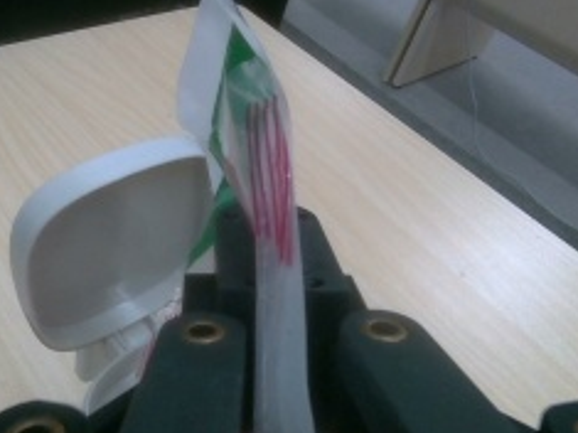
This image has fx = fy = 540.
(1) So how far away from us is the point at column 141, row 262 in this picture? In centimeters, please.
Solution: 18.2 cm.
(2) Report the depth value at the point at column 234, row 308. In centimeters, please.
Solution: 8.1 cm.
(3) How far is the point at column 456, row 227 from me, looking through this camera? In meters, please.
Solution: 0.454 m.
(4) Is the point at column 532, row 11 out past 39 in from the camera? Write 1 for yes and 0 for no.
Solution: 1
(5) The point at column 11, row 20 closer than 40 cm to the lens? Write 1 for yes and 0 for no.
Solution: 0
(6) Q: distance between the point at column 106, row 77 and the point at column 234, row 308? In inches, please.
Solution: 16.9 in.
